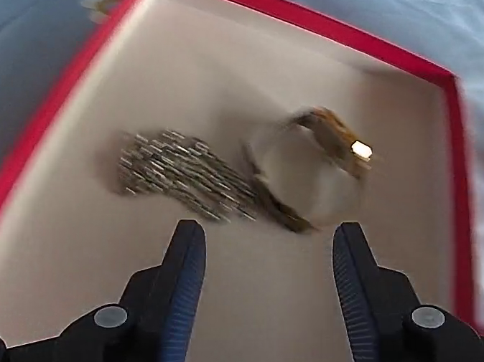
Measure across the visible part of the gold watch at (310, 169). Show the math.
Real span ~ 6.2 cm
Endpoints: (255, 193), (367, 145)
Span in pixels = sqrt((367 - 255)**2 + (193 - 145)**2) = 122 px
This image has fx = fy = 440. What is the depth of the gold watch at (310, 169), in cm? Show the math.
Depth = focal length * real span / span in pixels = 440 * 6.2 / 122 = 22.4 cm
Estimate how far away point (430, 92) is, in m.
0.286
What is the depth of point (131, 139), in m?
0.211
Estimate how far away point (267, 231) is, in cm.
20.4
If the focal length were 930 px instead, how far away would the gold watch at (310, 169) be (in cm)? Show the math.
Depth = focal length * real span / span in pixels = 930 * 6.2 / 122 = 47.3 cm
